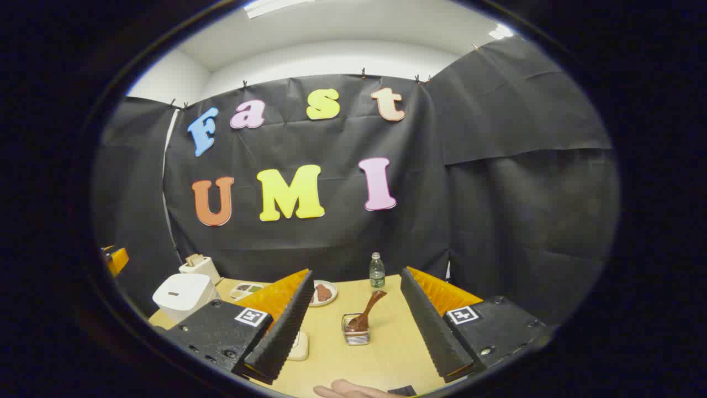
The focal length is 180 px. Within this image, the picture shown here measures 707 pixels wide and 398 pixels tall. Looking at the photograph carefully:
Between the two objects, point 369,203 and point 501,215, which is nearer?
point 501,215

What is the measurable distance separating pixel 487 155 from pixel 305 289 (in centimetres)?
92.1

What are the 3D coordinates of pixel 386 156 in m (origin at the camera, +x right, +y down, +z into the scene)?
(0.186, -0.296, 0.928)

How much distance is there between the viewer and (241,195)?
2.768 ft

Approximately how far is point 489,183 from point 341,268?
37.17 inches

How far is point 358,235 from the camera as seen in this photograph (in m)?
0.935

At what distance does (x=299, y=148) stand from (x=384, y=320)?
998 mm

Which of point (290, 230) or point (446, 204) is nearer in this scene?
point (290, 230)

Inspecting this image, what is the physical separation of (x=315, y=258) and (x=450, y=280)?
90.8cm

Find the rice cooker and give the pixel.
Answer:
(185, 296)

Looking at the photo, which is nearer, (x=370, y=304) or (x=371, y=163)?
(x=370, y=304)

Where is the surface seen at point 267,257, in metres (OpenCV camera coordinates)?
(-0.486, 0.351, 0.866)

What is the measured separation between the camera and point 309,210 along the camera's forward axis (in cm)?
91.4

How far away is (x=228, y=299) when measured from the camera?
54.2 cm

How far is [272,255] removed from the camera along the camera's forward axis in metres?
0.871

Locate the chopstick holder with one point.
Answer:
(356,336)

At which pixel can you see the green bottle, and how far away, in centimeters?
(376,271), 64.2 centimeters

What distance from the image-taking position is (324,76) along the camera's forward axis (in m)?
0.859

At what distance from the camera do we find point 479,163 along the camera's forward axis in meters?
0.702

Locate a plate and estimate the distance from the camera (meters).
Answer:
(323,293), 0.689 meters

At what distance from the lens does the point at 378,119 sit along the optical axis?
0.924 m
